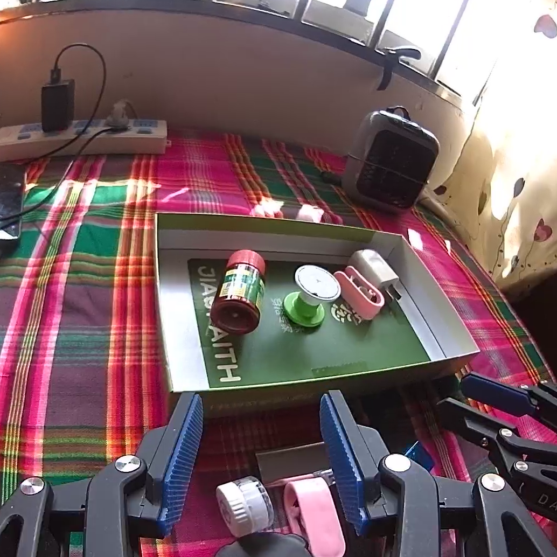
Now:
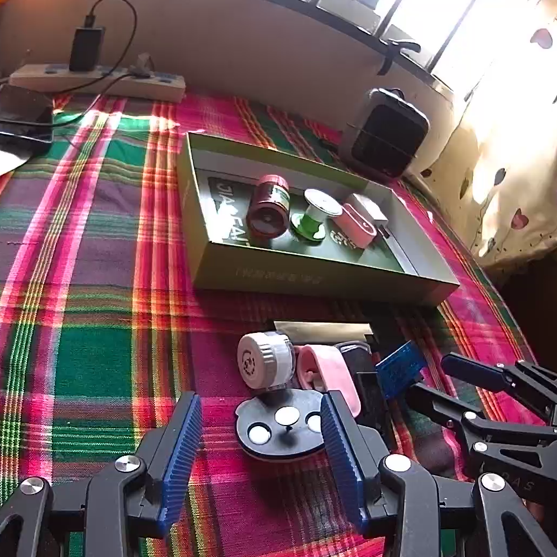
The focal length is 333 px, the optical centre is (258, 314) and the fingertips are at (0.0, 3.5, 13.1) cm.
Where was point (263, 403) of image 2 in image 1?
[243, 548]
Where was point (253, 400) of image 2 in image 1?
[233, 545]
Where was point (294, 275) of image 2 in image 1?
[280, 398]
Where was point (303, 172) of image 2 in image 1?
[297, 234]
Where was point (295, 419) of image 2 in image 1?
out of view
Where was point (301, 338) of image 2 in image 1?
[287, 469]
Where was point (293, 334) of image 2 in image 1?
[278, 465]
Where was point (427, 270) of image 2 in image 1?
[444, 332]
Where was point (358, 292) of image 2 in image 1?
[360, 389]
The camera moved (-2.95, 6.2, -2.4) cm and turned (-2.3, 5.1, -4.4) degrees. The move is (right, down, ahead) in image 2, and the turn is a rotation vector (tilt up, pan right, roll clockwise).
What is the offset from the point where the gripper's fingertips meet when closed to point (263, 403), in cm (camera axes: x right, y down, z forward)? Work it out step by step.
Same point in image 1: (243, 548)
Lens distortion: too large to triangulate
Depth by eye ≈ 15.5 cm
Right of the camera ≈ 0.2 cm
Down from the camera ≈ 4.3 cm
Offset = (right, down, depth) - fingertips = (0.2, 4.3, 15.5) - (0.0, 3.5, 13.1) = (0.2, 0.8, 2.4) cm
Is that point where the fingertips would close? no
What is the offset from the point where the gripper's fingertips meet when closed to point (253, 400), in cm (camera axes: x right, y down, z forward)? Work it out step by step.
Same point in image 1: (233, 545)
Lens distortion: too large to triangulate
Depth by eye ≈ 15.7 cm
Right of the camera = (x - centre x) * depth / focal length = (253 - 258) * 15.7 / 333 = -0.2 cm
Down from the camera = (y - centre y) * depth / focal length = (400 - 314) * 15.7 / 333 = 4.1 cm
Offset = (right, down, depth) - fingertips = (-0.2, 4.1, 15.7) - (0.0, 3.5, 13.1) = (-0.2, 0.6, 2.6) cm
Is that point where the fingertips would close? no
